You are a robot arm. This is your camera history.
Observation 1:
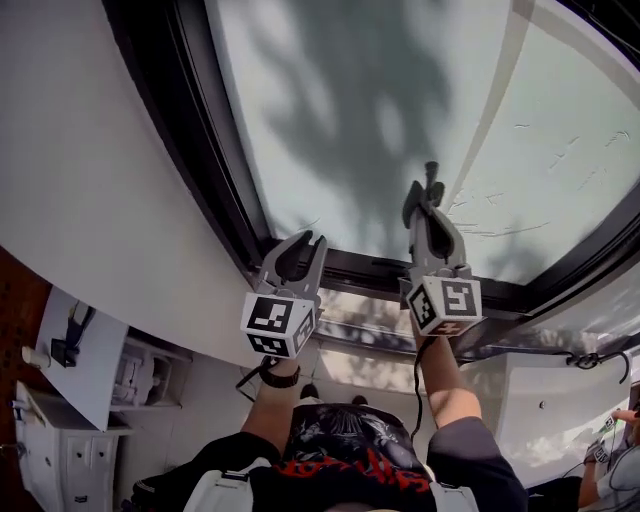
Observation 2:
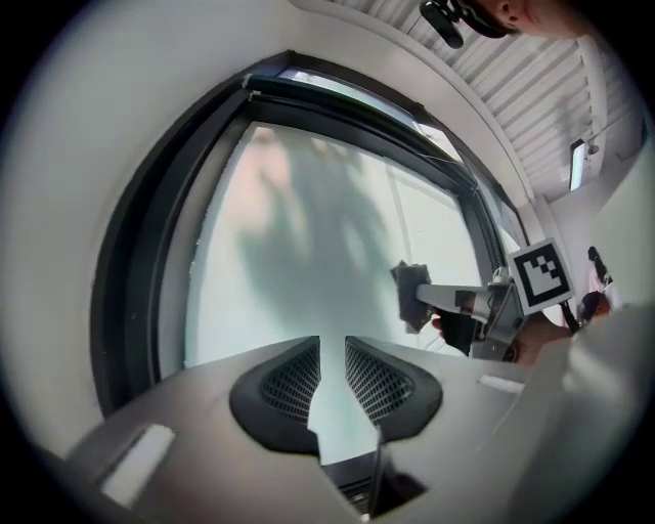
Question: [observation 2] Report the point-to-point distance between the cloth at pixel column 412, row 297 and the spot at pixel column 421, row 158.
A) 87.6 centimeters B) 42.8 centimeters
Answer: B)

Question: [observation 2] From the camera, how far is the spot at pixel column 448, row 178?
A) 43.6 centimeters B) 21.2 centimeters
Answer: A)

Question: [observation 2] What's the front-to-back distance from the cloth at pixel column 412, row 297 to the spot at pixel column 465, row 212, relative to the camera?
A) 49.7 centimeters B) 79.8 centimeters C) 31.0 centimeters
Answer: C)

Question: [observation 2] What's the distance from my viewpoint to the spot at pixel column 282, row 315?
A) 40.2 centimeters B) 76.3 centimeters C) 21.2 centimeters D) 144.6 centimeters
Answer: C)

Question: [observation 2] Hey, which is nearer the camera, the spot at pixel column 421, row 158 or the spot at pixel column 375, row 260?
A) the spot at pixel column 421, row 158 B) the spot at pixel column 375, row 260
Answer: B)

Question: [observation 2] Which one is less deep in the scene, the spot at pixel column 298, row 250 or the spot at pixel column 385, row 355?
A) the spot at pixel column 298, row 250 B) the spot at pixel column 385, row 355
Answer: B)

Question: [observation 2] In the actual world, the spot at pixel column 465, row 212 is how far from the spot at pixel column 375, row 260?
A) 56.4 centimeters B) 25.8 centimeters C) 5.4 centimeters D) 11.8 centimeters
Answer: A)

